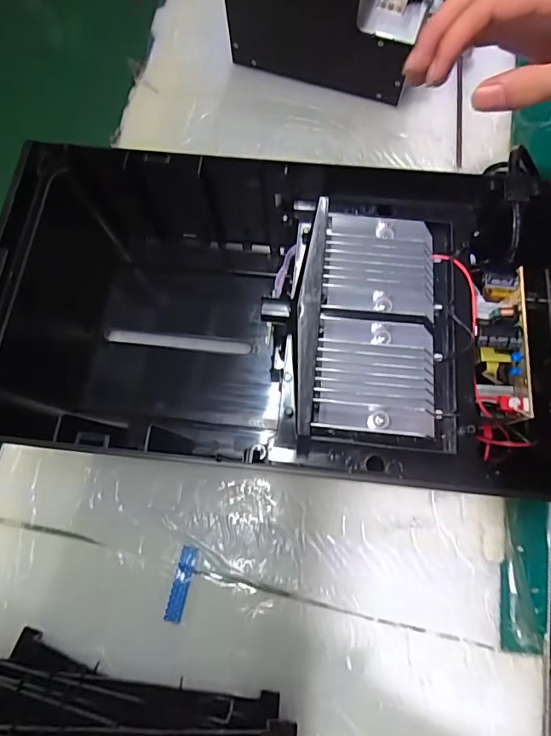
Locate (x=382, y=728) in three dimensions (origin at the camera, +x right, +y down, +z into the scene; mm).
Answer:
(72, 235, 347)

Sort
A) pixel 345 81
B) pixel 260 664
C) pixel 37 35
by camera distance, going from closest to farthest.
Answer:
pixel 260 664 → pixel 345 81 → pixel 37 35

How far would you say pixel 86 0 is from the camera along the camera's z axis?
117.8cm

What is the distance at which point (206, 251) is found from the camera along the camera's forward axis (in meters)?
0.414

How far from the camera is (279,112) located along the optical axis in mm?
462

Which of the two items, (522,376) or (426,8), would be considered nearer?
(522,376)

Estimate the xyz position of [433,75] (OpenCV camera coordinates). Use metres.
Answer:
(0.089, -0.164, 0.247)

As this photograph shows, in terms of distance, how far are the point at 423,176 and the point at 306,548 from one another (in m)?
0.280

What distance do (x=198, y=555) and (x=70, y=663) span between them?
0.337 feet

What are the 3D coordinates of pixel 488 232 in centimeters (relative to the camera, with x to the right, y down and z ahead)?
(15.6, -10.0, 33.5)

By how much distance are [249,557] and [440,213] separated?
28.7 cm

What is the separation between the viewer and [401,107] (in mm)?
450

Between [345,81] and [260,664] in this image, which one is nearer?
[260,664]

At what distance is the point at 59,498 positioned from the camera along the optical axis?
38.7 centimetres

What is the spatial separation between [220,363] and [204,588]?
0.544ft

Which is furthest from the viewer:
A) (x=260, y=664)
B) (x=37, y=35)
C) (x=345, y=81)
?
(x=37, y=35)

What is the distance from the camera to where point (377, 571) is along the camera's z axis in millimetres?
366

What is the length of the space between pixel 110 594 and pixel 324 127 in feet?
1.455

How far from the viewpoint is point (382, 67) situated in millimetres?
415

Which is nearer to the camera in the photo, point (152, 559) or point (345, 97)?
point (152, 559)

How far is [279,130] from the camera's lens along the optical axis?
0.458m

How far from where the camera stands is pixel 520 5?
0.723 feet

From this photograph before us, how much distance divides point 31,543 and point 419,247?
35.7cm
